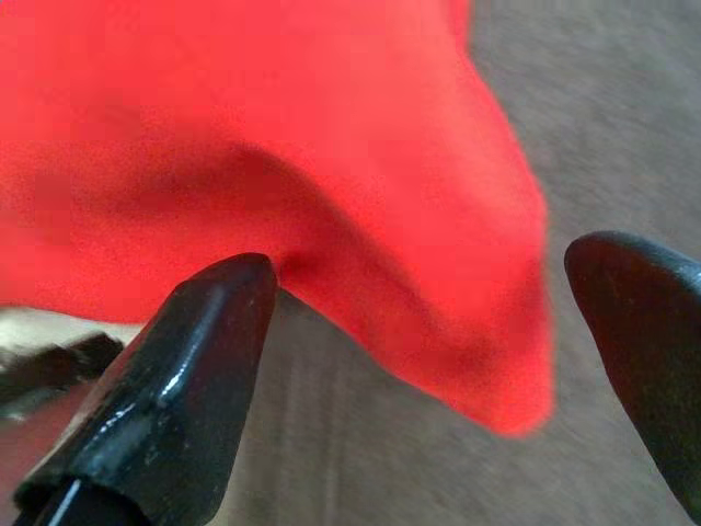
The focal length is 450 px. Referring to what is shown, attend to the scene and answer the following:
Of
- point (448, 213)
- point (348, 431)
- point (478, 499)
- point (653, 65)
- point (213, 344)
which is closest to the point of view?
point (213, 344)

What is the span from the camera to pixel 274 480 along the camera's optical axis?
0.633ft

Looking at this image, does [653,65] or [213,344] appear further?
[653,65]

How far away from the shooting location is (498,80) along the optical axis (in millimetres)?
183

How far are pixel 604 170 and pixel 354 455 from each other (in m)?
0.158

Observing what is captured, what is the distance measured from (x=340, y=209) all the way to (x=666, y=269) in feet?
0.193

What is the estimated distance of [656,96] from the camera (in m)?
0.200

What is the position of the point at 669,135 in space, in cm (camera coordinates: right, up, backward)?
(14.5, 5.7, -19.8)

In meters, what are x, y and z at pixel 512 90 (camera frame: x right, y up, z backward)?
(0.068, 0.071, -0.183)

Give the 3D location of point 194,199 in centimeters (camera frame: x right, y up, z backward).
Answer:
(-3.5, 1.3, -9.8)

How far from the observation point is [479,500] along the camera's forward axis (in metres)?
0.163

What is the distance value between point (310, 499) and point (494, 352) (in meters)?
0.132

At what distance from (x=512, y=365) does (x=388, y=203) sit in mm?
45

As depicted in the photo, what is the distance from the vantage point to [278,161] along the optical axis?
88 millimetres

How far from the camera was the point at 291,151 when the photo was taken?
0.286 feet

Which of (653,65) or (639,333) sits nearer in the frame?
(639,333)

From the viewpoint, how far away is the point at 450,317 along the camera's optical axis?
0.310 feet

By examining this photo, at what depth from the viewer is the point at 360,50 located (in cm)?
8.6

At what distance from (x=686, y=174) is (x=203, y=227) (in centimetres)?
21.0

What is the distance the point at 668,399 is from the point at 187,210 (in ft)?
0.329

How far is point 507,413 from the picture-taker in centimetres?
10.1

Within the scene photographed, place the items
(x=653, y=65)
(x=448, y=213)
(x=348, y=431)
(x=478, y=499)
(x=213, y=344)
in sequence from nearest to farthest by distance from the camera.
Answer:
(x=213, y=344) < (x=448, y=213) < (x=478, y=499) < (x=348, y=431) < (x=653, y=65)

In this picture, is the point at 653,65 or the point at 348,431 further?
the point at 653,65
